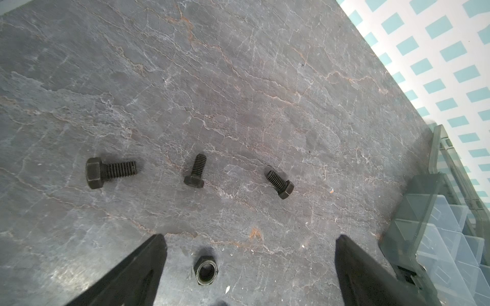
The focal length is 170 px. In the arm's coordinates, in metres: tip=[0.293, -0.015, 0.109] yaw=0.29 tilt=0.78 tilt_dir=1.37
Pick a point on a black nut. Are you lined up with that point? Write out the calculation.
Black nut: at (205, 270)
Going straight down, the gripper lands at: (206, 217)
Error right in the image: about 0.001 m
Error up in the image: about -0.047 m
Image right, in the arm's axes = (cos(yaw), sin(yaw)) = (cos(0.29), sin(0.29)) = (0.958, 0.286)
Image up, in the arm's axes = (-sin(yaw), cos(yaw)) = (-0.286, 0.958)
Move = error right * image right + error up * image up = 0.001 * (0.958, 0.286) + (-0.047) * (-0.286, 0.958) = (0.014, -0.045) m
New position = tip + move = (0.293, -0.015) + (0.014, -0.045) = (0.307, -0.060) m
Length of the move = sqrt(0.014^2 + (-0.045)^2) = 0.047 m
Lined up (within 0.02 m)? 0.047 >= 0.02, so no
